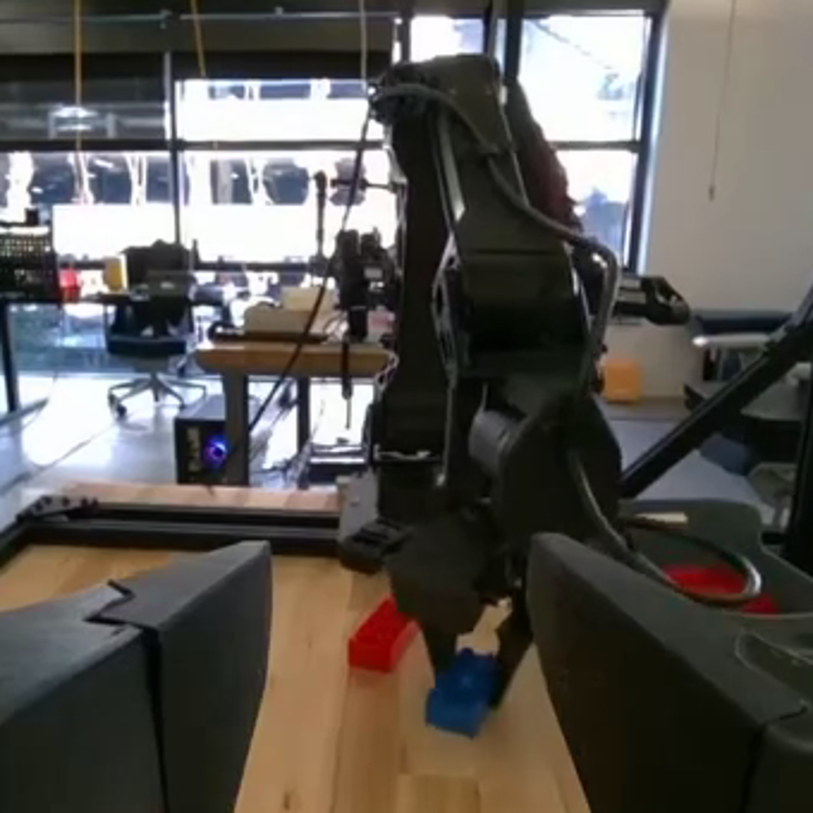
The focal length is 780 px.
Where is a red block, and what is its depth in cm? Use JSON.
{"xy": [381, 637], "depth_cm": 54.3}
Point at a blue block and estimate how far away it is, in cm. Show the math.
Position in the image: (460, 692)
Opposite edges: (451, 729), (473, 653)
Apparent size = √((473 − 451)² + (729 − 653)²) = 79 px
Actual size ≈ 4.8 cm
Depth = focal length × actual size / apparent size = 780 × 4.8 / 79 = 47.4 cm
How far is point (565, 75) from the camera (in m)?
4.504
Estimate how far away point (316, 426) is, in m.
3.365
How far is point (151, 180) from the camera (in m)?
4.446
